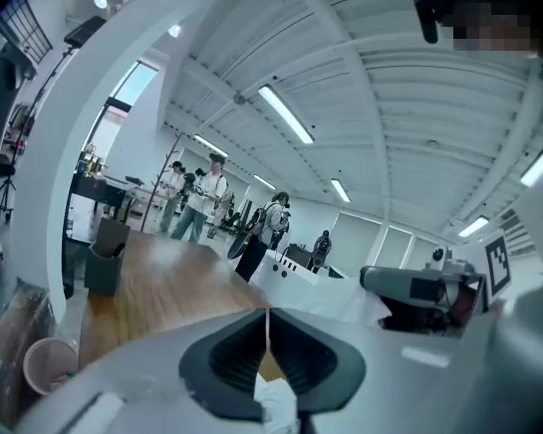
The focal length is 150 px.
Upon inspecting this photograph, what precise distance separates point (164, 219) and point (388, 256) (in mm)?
5763

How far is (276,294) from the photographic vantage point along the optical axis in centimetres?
213.2

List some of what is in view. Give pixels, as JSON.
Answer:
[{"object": "wet wipe", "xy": [277, 410]}]

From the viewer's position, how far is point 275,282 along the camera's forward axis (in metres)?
2.187

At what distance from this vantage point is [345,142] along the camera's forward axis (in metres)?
2.360

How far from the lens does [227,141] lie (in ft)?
13.025

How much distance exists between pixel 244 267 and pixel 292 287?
2.420ft

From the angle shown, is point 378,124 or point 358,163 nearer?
point 378,124

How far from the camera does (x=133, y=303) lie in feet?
0.772

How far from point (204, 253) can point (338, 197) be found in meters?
4.419

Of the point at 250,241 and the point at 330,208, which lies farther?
the point at 330,208

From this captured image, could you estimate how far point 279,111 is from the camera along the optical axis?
6.182 feet

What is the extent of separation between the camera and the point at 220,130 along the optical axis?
360.9 cm

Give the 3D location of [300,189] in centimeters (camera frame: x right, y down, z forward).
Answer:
(93.0, -88.6, 479.6)

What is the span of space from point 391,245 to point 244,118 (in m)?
4.955

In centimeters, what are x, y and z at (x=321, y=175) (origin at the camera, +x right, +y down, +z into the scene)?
(132.2, -110.7, 387.9)

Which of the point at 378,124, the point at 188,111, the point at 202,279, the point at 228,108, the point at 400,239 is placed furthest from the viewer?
the point at 400,239

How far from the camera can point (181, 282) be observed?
1.398 ft
